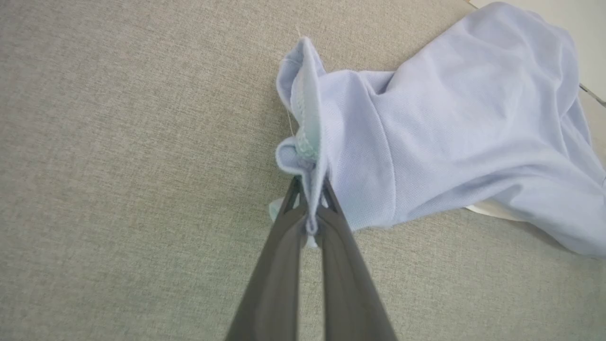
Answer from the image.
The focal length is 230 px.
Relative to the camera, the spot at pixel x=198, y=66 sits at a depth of 0.153 meters.
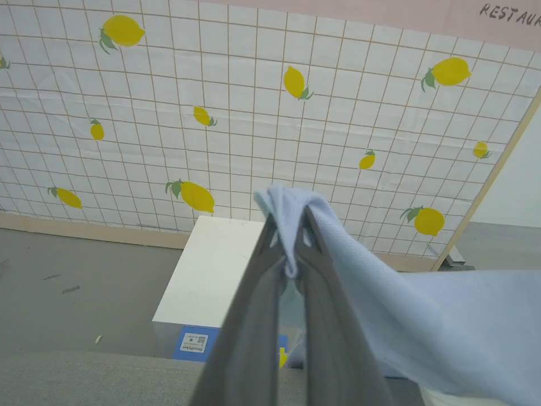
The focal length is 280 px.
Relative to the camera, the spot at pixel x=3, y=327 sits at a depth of 0.608 meters.
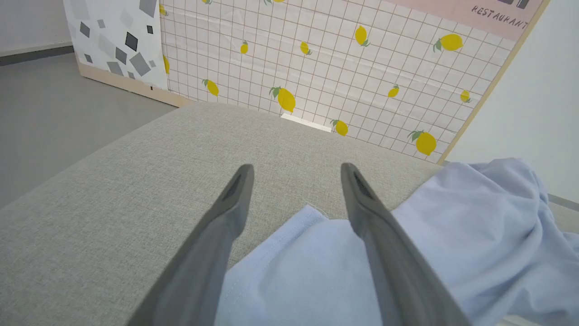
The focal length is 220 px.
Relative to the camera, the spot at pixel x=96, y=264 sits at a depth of 0.159 meters.
